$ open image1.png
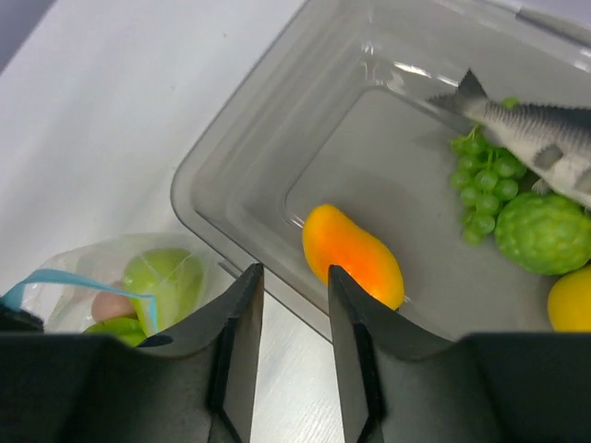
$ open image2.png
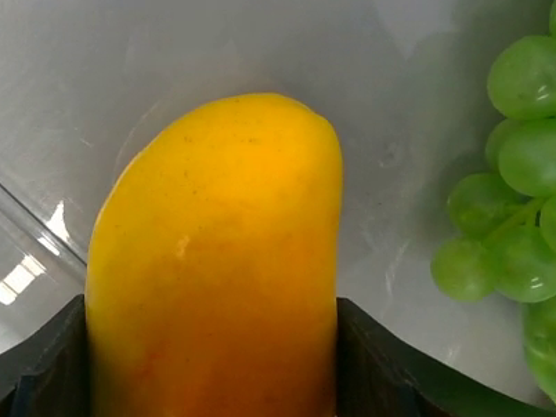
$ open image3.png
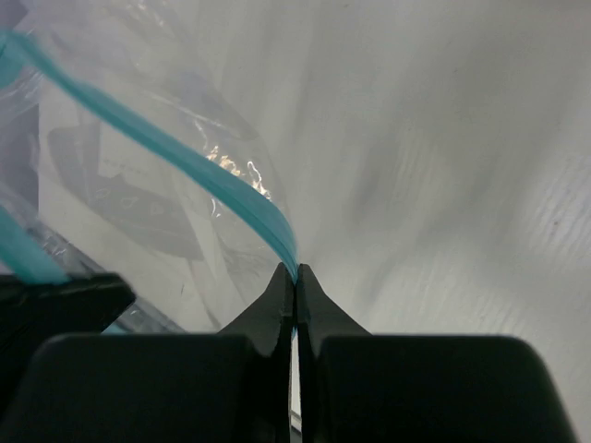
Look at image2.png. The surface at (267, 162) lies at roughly 0.122 metres from the camera.
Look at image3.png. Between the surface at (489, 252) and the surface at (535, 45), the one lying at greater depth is the surface at (489, 252).
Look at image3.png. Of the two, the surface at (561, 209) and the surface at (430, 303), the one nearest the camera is the surface at (561, 209).
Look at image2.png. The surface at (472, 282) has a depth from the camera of 0.154 metres.
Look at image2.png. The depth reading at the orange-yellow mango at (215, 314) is 0.113 metres.
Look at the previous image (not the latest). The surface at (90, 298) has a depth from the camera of 0.120 metres.
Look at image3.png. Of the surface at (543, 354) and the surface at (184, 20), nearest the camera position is the surface at (543, 354).
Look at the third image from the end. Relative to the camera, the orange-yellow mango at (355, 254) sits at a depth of 0.304 metres.
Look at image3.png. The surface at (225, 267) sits 0.311 metres from the camera.
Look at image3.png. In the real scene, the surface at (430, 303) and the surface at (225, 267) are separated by 0.169 metres, point to point.
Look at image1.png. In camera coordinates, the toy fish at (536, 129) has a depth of 0.285 metres.
